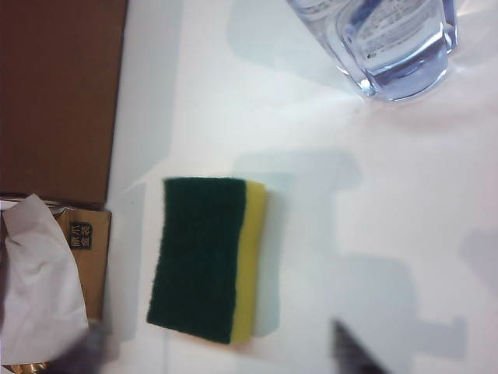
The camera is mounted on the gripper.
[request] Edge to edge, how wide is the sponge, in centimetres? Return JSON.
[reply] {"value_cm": 7}
